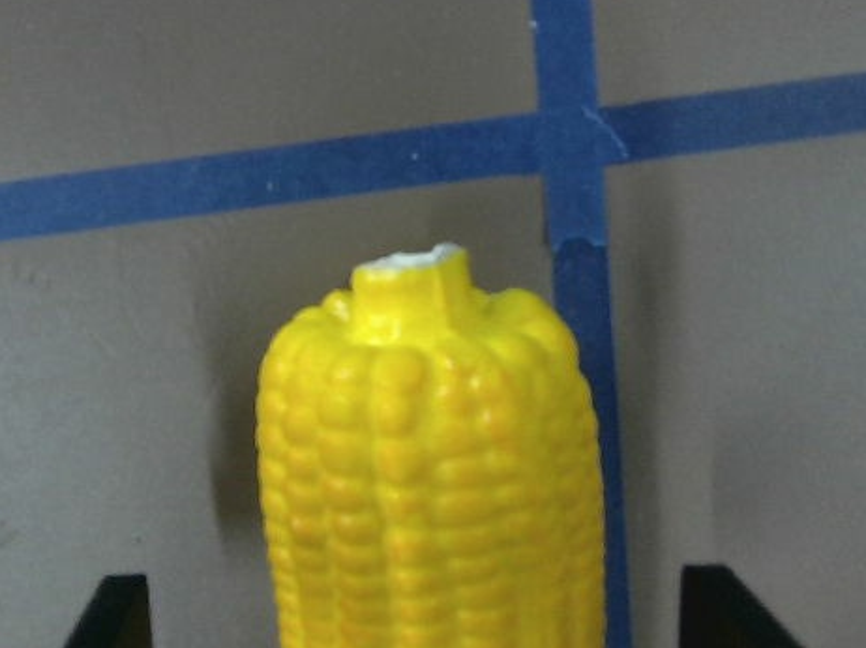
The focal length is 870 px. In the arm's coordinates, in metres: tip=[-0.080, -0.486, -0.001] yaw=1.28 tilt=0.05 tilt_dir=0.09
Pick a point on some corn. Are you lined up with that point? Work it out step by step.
Corn: pixel (430, 452)
Where the gripper would land: (408, 579)
Offset right in the image ≈ 0.000 m
Offset up in the image ≈ 0.043 m
Image right, in the arm's axes = (cos(yaw), sin(yaw)) = (cos(1.28), sin(1.28)) = (0.287, 0.958)
Image up, in the arm's axes = (-sin(yaw), cos(yaw)) = (-0.958, 0.287)
Move = offset right × image right + offset up × image up = 0.000 × (0.287, 0.958) + 0.043 × (-0.958, 0.287) = (-0.041, 0.012) m
Goal = tip + move = (-0.080, -0.486) + (-0.041, 0.012) = (-0.121, -0.474) m
Length of the move = √((-0.041)² + 0.012²) = 0.043 m
Lined up (within 0.02 m)? 0.043 ≥ 0.02, so no
